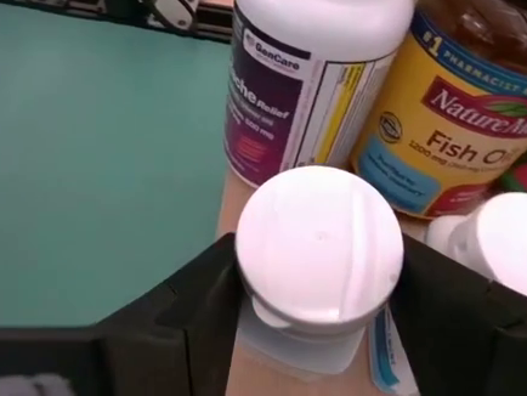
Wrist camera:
In this image, is the cap at pixel (317, 232) narrower than 5cm?
Yep
Where along the depth axis is the cap at pixel (317, 232), counting from the camera in centimeters?
About 9.0cm
how far is the cap at pixel (317, 232) from the small white bottle at pixel (323, 7) in real life
Report lengths in centimeters.
About 7.2cm
From the camera, how far is the small white bottle at pixel (323, 7) in centimeters?
About 12.0cm
